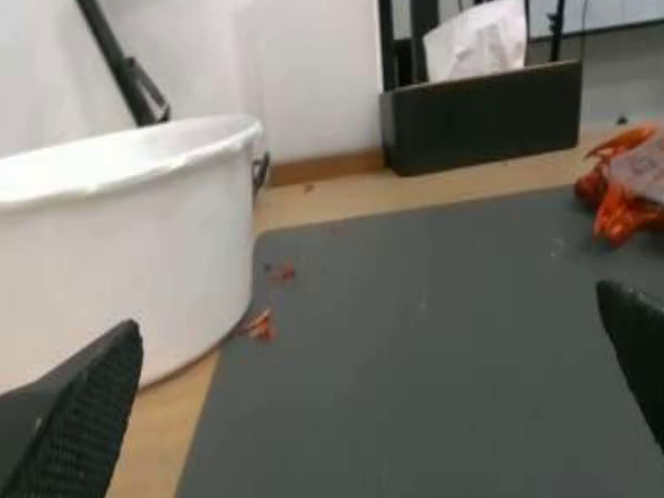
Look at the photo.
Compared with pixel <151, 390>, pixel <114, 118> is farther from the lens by 45.3 centimetres.
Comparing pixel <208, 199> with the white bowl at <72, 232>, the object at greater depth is pixel <208, 199>.
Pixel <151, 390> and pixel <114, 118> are 53.3 centimetres apart.
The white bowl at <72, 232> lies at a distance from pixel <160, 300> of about 5.4 centimetres.
